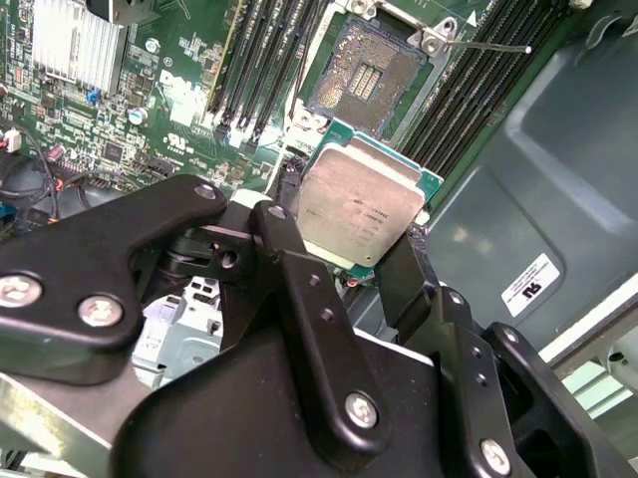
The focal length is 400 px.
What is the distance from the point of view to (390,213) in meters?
0.146

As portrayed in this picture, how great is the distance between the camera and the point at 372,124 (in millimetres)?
249

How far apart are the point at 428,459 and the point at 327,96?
21.1cm

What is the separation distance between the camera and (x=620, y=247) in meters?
0.148

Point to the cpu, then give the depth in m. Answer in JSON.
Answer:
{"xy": [358, 204], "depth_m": 0.144}

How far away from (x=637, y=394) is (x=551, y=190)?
0.976ft

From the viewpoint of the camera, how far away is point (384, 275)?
0.152m

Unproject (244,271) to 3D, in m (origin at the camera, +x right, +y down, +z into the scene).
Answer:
(-0.020, 0.010, 0.109)

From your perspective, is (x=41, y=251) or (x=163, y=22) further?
(x=163, y=22)

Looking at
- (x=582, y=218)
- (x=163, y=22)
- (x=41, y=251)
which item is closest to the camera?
(x=41, y=251)

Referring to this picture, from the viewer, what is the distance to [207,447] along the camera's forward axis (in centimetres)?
5.4

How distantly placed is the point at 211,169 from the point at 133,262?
0.674 feet

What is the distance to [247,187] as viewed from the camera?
0.919ft

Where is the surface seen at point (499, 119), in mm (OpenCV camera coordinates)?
(115, -73, 248)

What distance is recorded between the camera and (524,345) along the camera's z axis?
11.3 centimetres

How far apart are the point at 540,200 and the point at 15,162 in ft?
1.077

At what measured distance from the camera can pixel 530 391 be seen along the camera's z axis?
0.100 meters

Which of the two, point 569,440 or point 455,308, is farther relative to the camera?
point 455,308

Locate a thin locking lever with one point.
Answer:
(488, 45)
